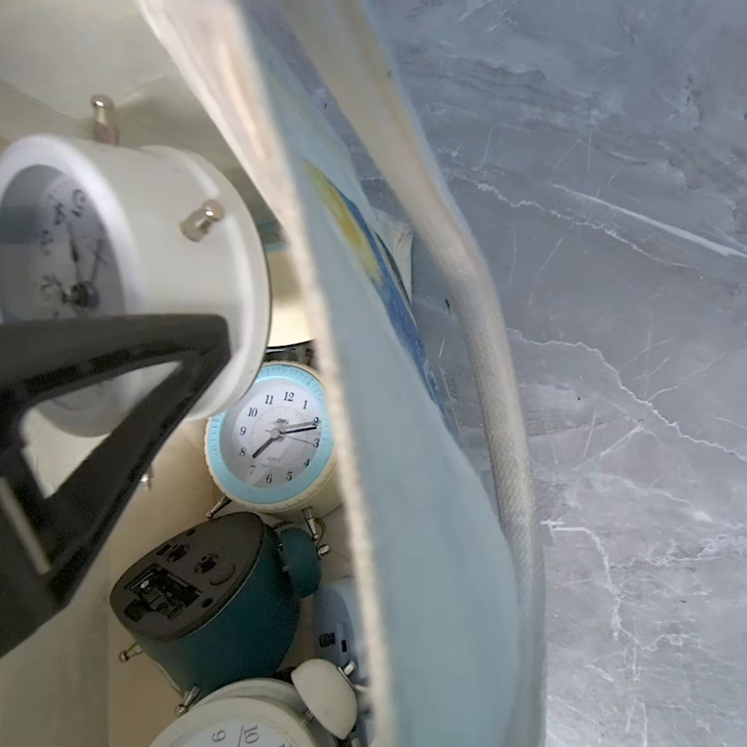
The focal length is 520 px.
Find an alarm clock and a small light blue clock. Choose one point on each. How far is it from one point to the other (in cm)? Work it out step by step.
Alarm clock: pixel (209, 598), depth ≈ 26.7 cm
Small light blue clock: pixel (271, 442), depth ≈ 28.7 cm
Offset in the image plane ≈ 7.7 cm
Depth offset = 28.7 − 26.7 = 2.0 cm
Distance = √(offset in the image plane² + depth offset²) = √(7.7² + 2.0²) = 8.0 cm
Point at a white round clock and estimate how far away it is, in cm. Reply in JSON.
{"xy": [89, 248], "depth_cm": 15.6}
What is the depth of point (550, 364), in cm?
34.1
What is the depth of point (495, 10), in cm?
38.8
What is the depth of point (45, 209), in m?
0.161
